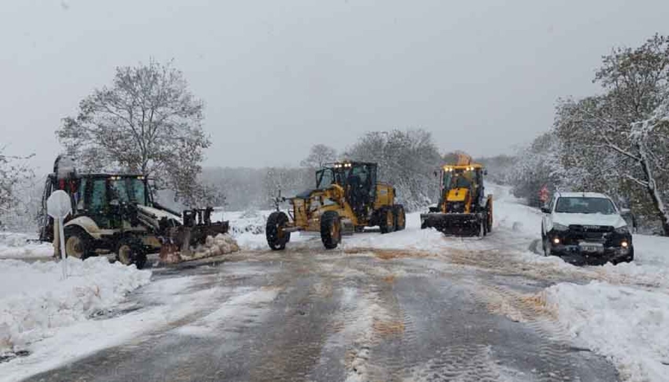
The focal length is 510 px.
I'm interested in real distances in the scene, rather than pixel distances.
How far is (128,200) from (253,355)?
1009cm

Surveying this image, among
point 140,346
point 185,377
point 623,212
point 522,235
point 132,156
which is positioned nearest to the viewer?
point 185,377

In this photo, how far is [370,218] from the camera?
1902cm

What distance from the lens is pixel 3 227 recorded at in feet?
65.2

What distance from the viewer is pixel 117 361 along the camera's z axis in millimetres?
5219

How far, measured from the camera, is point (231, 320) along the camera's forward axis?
682cm

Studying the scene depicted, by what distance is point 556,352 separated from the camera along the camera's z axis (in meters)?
5.23

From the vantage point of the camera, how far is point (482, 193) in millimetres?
19516

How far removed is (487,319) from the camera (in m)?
6.63

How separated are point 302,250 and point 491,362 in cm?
1129

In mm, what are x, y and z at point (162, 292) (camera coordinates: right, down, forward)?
(-3070, 1808, 9164)

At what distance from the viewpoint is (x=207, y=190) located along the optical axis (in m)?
27.9

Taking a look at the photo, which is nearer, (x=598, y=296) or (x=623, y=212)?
(x=598, y=296)

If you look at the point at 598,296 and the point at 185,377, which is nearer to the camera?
the point at 185,377

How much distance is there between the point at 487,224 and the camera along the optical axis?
20.2 m

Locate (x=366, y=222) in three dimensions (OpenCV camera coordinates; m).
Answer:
(1.17, 1.16, 18.77)

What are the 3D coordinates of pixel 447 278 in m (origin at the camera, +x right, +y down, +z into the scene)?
(2.17, 1.68, 9.88)

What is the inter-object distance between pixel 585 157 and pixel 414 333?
58.0 feet

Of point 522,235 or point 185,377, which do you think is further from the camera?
point 522,235

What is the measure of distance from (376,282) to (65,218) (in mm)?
9540

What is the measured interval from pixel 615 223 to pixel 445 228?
265 inches

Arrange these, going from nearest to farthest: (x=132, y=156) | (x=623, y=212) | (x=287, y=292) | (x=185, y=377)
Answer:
(x=185, y=377), (x=287, y=292), (x=623, y=212), (x=132, y=156)

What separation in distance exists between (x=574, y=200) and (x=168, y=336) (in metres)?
11.5
